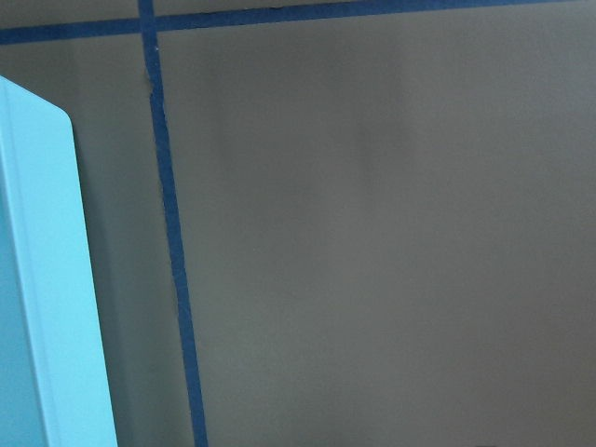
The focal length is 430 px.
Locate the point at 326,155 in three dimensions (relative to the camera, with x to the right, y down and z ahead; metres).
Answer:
(0.020, -0.048, 0.314)

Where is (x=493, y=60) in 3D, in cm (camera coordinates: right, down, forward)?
(14.2, -11.8, 31.5)

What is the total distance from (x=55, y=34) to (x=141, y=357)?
0.235m

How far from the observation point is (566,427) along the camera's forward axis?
1.148 feet

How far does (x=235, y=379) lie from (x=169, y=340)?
58 millimetres

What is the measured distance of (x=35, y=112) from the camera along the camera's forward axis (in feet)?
0.776

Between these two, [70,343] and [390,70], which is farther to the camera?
[390,70]

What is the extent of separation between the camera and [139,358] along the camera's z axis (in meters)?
0.320

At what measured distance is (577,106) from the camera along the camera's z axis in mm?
324

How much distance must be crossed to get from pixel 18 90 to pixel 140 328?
0.178 metres

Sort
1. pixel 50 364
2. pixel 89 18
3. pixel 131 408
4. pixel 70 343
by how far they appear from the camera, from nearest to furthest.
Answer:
pixel 50 364
pixel 70 343
pixel 89 18
pixel 131 408

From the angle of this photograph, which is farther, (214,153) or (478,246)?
(478,246)

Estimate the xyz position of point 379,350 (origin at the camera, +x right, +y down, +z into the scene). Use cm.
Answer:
(6.2, 9.9, 33.2)

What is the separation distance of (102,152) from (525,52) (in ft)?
1.032

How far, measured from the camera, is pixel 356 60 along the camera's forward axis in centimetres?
30.9

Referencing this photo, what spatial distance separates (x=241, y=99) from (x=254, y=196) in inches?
2.76

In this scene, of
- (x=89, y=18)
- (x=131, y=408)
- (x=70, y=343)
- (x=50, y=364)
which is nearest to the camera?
(x=50, y=364)

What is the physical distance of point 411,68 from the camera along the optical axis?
1.023 ft

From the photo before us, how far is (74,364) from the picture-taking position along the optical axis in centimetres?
25.2

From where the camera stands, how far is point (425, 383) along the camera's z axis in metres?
0.338

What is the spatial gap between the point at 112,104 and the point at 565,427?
0.432m

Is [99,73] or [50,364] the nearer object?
[50,364]

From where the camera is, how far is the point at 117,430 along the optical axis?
0.324m
